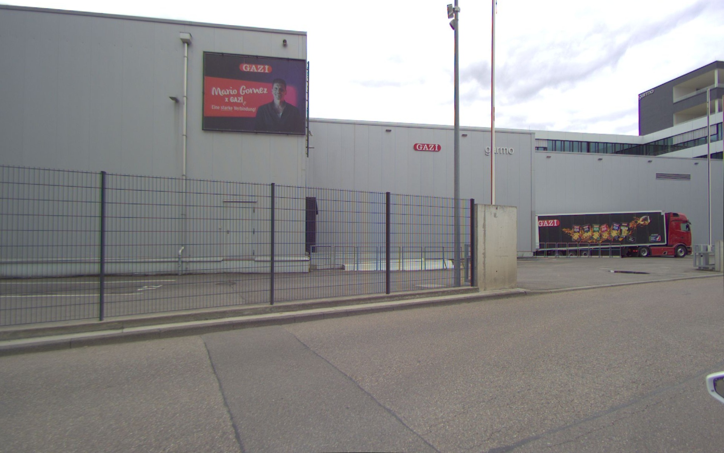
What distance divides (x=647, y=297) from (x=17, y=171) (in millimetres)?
20188

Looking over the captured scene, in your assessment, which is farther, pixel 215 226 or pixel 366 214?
pixel 366 214

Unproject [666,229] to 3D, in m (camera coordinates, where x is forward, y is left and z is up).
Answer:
(33.05, -26.89, -0.05)

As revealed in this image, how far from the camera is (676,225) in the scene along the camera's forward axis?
3324cm

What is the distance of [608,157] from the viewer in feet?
120

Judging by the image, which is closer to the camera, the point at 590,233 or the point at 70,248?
the point at 70,248

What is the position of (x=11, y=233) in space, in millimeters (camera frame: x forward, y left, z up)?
(13441, 12774, -136)

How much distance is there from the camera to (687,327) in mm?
5975

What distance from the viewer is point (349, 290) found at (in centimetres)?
891

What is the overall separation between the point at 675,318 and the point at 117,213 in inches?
660

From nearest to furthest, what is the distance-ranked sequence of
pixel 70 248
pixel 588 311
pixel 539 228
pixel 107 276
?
pixel 588 311
pixel 107 276
pixel 70 248
pixel 539 228

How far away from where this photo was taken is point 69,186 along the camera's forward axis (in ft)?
45.1

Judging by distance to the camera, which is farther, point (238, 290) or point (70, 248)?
point (70, 248)

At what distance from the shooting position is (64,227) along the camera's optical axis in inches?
539

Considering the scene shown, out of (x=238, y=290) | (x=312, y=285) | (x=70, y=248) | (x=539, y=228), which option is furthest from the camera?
(x=539, y=228)

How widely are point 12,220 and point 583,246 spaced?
36356 mm

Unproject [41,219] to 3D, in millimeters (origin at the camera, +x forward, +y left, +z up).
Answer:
(13614, 11866, 354)

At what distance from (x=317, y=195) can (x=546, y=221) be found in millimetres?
19166

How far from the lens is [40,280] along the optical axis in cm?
1169

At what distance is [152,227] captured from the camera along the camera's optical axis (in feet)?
46.7

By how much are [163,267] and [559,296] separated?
1335cm

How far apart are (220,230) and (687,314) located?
1409 centimetres

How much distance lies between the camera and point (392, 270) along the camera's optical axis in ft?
49.6
